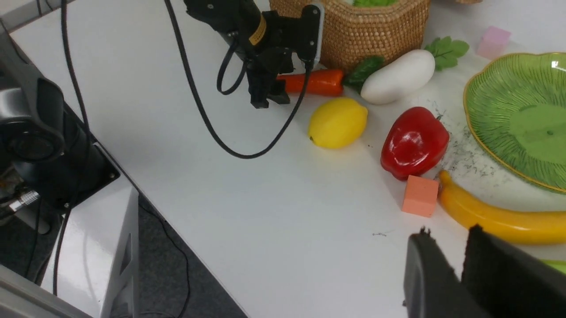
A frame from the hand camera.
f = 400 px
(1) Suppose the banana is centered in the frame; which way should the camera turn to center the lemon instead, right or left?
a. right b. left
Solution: b.
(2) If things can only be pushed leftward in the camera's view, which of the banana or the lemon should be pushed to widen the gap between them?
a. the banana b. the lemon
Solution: b.
